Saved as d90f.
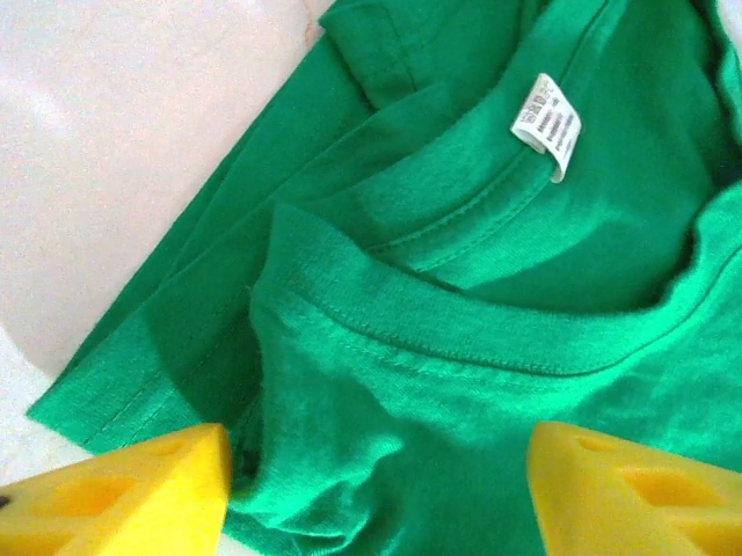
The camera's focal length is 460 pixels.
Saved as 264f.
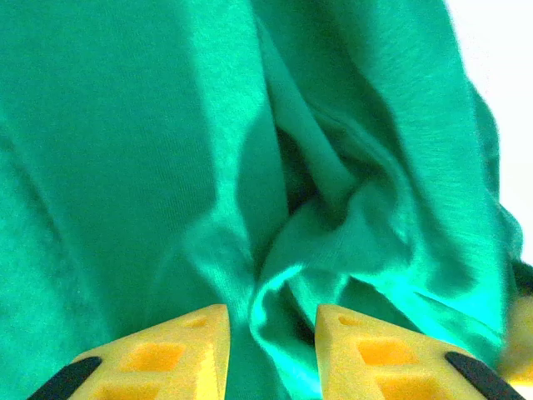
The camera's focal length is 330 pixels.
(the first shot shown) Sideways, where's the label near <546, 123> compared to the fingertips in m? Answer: right: 0.048
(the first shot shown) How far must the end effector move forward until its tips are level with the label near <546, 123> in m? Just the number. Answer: 0.067
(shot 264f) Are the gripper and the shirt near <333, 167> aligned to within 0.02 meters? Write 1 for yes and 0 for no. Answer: 0
